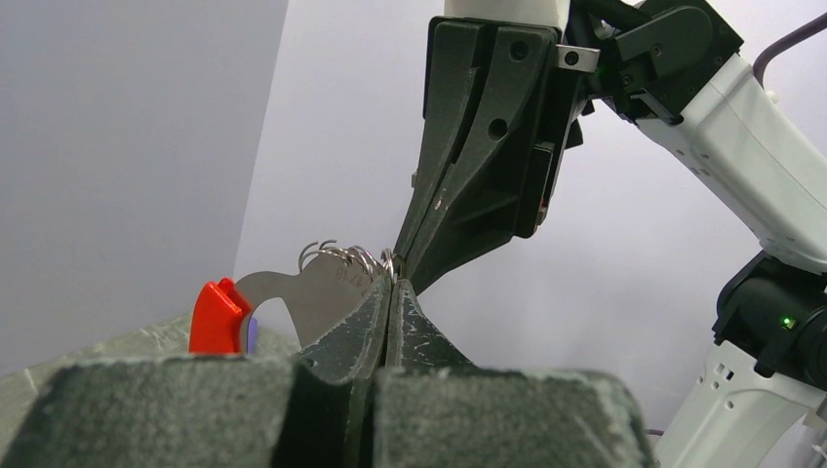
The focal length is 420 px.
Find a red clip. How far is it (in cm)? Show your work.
Pixel: (217, 316)
Opposite edges: (193, 313), (242, 321)
Size in pixels = sqrt((242 - 193)^2 + (321 - 313)^2) = 50 px
Real size: about 2.1 cm
Distance from the camera = focal length * real size / size in pixels = 420 * 2.1 / 50 = 17.6 cm
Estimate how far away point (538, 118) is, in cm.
19.0
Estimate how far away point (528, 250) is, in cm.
67.5
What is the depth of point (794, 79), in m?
0.550
